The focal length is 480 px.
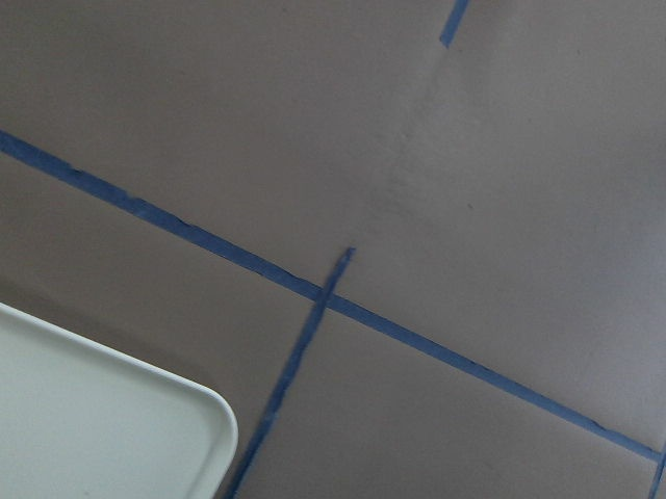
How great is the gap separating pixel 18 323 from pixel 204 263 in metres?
0.099

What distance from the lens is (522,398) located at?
393 mm

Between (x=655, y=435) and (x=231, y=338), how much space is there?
1.407 feet

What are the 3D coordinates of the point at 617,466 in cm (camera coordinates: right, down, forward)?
(26.1, 19.7, 44.3)

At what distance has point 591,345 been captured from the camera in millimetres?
426

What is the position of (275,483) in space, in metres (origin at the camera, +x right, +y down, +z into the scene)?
(-0.037, 0.147, 0.308)

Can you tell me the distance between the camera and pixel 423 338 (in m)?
0.353

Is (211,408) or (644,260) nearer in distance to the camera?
(211,408)

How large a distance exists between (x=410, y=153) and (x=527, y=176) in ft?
0.368

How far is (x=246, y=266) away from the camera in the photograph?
0.298m

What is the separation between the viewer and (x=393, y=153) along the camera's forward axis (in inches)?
13.39

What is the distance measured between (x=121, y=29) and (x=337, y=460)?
0.295 m

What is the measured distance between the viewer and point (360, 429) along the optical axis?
13.09 inches

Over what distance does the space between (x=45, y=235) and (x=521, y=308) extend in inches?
13.30

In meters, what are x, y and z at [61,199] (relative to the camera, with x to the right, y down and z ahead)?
(-0.144, -0.028, 0.257)

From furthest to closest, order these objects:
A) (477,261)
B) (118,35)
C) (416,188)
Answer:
(477,261), (416,188), (118,35)

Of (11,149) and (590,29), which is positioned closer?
(11,149)

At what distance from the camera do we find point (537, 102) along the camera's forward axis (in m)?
0.396

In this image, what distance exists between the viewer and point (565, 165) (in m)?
0.410

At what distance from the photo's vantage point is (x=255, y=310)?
0.301 metres

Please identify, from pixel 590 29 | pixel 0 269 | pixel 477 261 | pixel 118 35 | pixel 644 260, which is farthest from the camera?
pixel 644 260

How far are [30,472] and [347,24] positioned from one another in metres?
0.324
